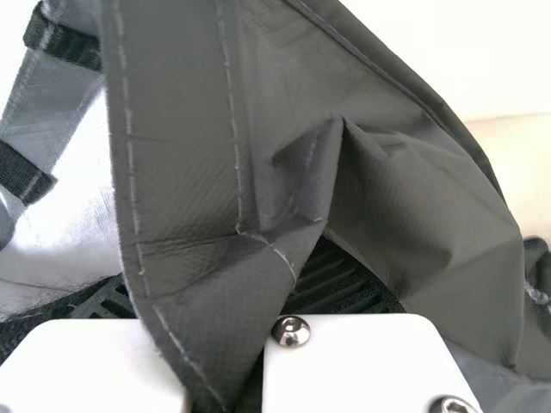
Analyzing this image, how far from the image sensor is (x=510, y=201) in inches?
13.36

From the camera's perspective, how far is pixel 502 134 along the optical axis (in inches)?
14.58

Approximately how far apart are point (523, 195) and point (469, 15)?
18.2cm

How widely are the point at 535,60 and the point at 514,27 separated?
1.76 inches

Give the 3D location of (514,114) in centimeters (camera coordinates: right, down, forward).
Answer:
(26.0, -10.0, 36.5)

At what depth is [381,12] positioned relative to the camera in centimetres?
28.8

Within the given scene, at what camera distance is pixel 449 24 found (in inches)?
10.91

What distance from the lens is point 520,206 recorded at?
0.331 m

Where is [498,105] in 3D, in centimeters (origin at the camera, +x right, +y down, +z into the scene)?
(23.8, -10.8, 35.7)

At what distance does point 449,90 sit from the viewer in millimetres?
363

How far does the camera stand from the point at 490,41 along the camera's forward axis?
0.281 m

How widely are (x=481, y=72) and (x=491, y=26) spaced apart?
0.203 ft

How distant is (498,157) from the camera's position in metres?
0.366

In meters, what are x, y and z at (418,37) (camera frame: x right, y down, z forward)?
(0.129, -0.153, 0.303)

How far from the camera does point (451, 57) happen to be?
313 mm

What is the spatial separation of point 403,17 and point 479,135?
0.184m
